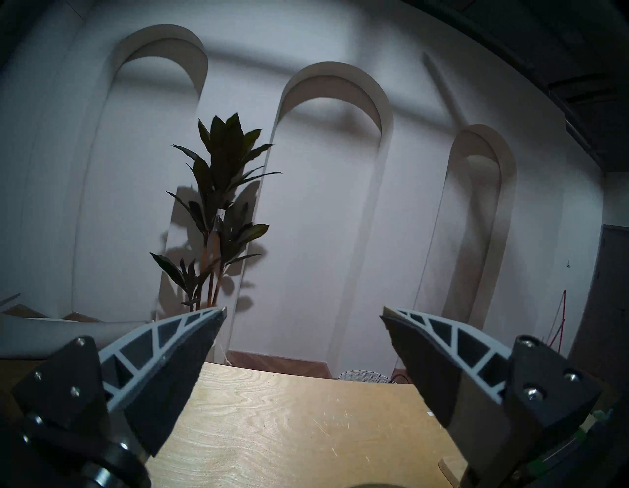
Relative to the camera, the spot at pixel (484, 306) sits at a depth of 195cm.
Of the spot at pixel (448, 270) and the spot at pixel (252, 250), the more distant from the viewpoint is the spot at pixel (448, 270).
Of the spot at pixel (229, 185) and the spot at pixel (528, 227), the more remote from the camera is the spot at pixel (528, 227).
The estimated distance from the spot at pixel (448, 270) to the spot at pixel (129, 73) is 300cm.
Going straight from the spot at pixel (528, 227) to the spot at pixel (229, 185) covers 254cm.
